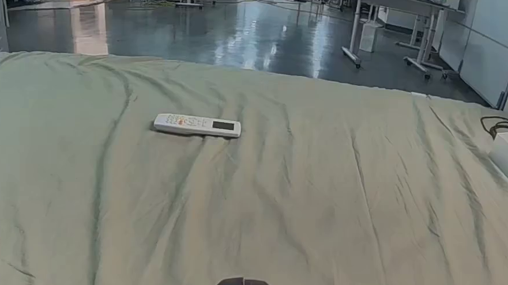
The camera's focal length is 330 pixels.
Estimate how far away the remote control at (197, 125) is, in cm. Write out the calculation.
Actual span ~ 15.7 cm
Opposite edges: (153, 121), (240, 130)
Apparent span = sqrt((240 - 153)**2 + (130 - 121)**2) = 87 px
Depth = focal length * actual span / apparent span = 330 * 15.7 / 87 = 59.6 cm
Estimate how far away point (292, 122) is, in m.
0.65
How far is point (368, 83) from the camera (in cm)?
249.5
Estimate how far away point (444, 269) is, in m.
0.34
